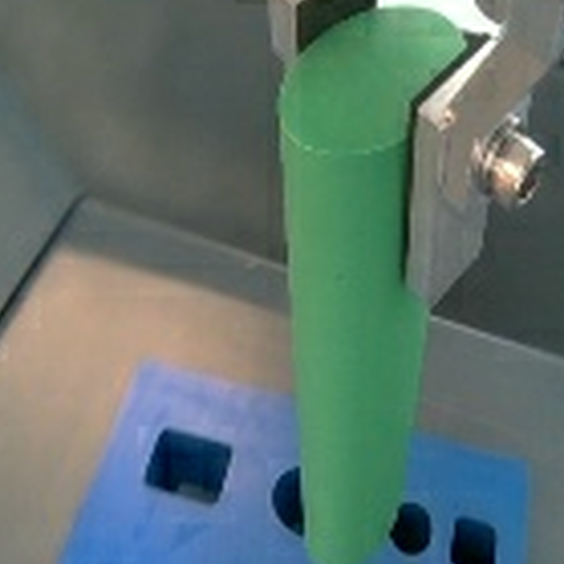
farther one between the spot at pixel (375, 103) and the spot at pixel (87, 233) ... the spot at pixel (87, 233)
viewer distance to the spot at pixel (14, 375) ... 45cm
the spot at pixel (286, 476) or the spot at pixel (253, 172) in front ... the spot at pixel (286, 476)
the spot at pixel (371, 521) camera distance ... 21cm
